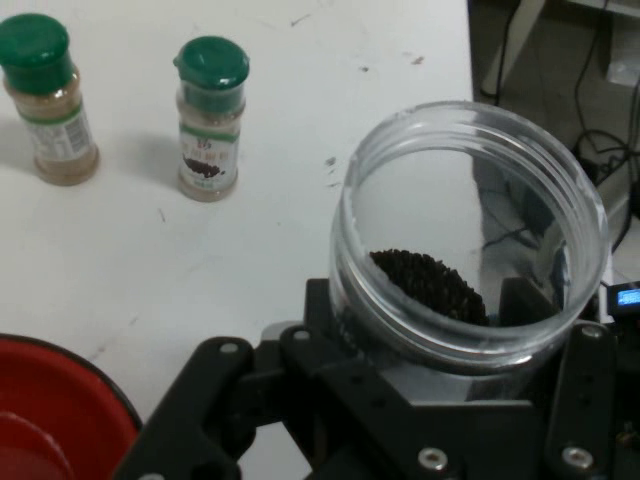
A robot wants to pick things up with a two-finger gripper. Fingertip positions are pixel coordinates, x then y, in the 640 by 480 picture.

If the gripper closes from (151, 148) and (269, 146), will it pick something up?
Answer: No

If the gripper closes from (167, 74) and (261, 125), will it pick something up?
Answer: Yes

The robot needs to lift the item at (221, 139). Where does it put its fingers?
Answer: [[154, 98], [267, 104]]

